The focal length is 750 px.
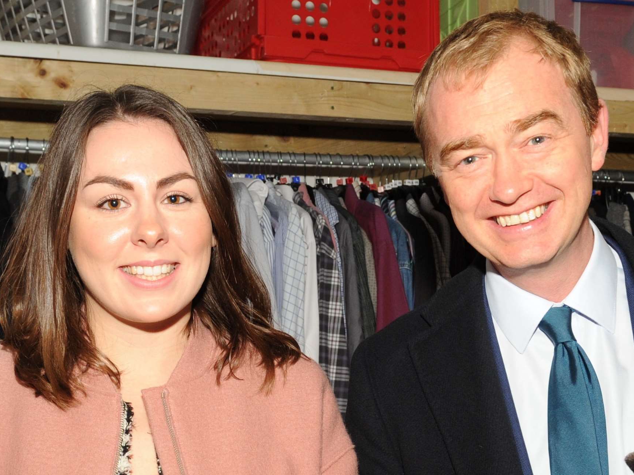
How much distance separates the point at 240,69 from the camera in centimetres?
228

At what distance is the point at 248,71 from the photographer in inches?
90.3

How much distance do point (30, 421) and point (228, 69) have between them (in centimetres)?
123

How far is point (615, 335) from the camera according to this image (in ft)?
5.07

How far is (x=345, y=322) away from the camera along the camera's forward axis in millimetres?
2438

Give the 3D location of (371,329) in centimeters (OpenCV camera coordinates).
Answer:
(17, 29, 243)

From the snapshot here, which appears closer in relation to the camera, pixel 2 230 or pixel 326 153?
pixel 2 230

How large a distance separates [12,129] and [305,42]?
1222mm

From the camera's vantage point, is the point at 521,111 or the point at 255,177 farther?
the point at 255,177

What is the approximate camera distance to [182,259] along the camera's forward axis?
4.86 feet

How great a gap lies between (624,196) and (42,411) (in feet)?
7.78

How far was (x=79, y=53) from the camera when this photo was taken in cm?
214

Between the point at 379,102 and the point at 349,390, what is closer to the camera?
the point at 349,390

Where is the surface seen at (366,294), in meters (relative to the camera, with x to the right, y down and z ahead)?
(0.16, 0.19, 2.46)

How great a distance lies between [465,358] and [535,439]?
218 millimetres

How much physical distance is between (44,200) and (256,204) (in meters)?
1.00

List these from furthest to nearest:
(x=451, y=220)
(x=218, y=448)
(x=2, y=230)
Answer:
(x=451, y=220) > (x=2, y=230) > (x=218, y=448)

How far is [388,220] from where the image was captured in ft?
8.63

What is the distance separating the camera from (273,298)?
7.78ft

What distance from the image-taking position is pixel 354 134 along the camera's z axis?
10.8ft

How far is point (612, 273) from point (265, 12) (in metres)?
1.38

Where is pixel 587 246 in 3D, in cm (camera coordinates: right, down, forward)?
(57, 2, 160)

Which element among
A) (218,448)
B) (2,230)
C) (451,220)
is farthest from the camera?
(451,220)
